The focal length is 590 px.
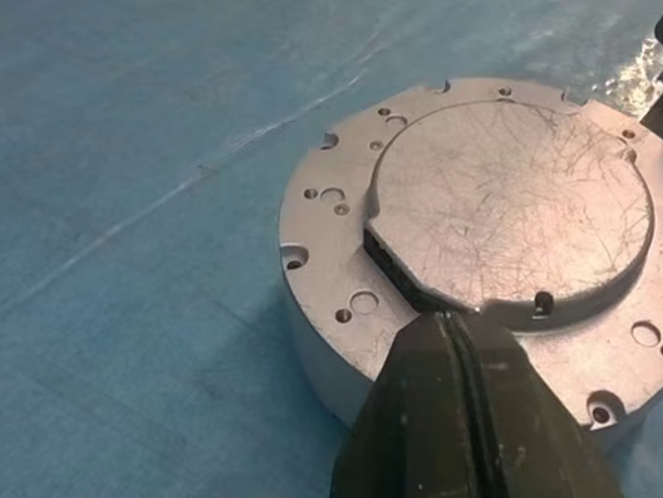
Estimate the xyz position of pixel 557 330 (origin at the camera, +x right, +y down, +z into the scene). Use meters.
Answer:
(0.042, 0.015, 0.105)

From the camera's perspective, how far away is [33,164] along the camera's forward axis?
7.94 inches

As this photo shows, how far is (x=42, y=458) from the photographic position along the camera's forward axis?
0.421ft

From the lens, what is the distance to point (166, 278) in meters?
0.16

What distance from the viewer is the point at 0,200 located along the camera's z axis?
0.621ft

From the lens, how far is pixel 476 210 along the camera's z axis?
0.377ft

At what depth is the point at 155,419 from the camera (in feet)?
0.44

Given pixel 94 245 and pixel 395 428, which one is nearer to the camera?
pixel 395 428

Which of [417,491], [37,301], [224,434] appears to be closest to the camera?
[417,491]

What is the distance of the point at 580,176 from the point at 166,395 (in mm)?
104

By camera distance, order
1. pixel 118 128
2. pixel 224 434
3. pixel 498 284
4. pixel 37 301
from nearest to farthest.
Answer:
pixel 498 284 → pixel 224 434 → pixel 37 301 → pixel 118 128

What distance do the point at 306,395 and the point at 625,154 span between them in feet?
0.29

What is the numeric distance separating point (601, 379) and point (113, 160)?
0.546 feet

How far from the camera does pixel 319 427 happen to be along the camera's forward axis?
13.1 centimetres

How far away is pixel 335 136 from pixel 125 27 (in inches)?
6.88

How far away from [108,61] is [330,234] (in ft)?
0.57

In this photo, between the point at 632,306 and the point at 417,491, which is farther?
the point at 632,306

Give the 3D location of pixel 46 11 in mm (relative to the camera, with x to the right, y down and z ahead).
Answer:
(-128, -108, 282)

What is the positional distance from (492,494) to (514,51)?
0.775ft

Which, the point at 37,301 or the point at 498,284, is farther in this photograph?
the point at 37,301

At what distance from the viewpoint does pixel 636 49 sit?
0.26 meters

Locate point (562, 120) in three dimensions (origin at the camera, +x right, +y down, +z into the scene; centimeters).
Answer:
(5.3, -2.9, 13.1)

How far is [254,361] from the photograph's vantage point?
143mm
